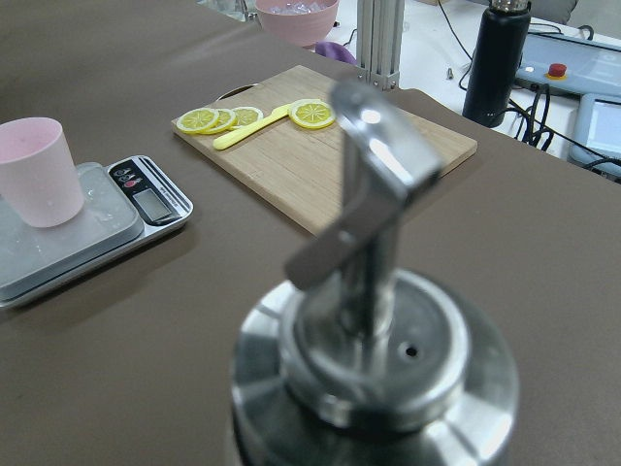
Could you estimate how far the surface at (x=554, y=237) is from the camera? No need to be exact. -> 44 cm
Could you estimate how far the surface at (x=86, y=138) is from the camera? No need to be exact. -> 62 cm
depth check: the surface at (x=441, y=359) beyond the surface at (x=221, y=154)? Return a boolean. -> false
Between the surface at (x=510, y=332) and the surface at (x=156, y=40), which is further from where the shot was taken? -> the surface at (x=156, y=40)
Less than 50 cm from the camera: is that where the surface at (x=49, y=246) is? Return a boolean. -> true
